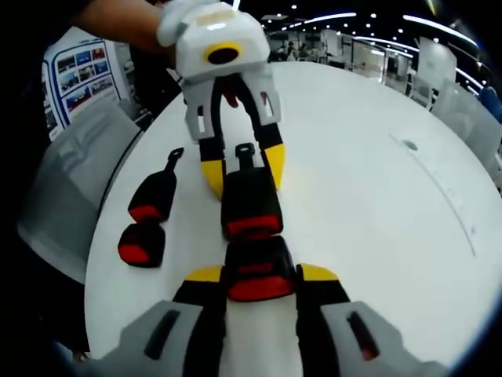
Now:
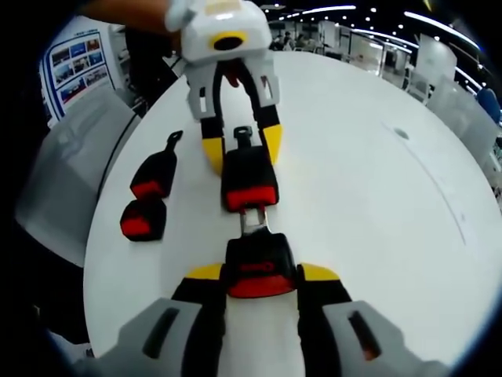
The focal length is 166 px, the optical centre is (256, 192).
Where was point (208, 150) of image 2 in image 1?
[207, 173]
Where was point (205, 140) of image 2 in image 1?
[203, 163]
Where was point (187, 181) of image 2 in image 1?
[186, 205]
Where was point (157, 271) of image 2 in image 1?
[156, 298]
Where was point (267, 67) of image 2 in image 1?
[267, 83]
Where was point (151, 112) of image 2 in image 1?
[154, 127]
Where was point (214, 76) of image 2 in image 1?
[212, 93]
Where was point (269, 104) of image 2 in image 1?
[270, 123]
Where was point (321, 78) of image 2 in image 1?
[326, 89]
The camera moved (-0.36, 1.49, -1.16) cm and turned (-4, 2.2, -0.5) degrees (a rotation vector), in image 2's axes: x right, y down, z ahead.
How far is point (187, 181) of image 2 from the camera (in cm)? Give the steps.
Match in image 1: (186, 205)
Lens distortion: too large to triangulate
Estimated depth ~ 19.4 cm
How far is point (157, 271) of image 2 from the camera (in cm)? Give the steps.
Match in image 1: (156, 298)
Lens distortion: too large to triangulate
Estimated depth ~ 12.9 cm
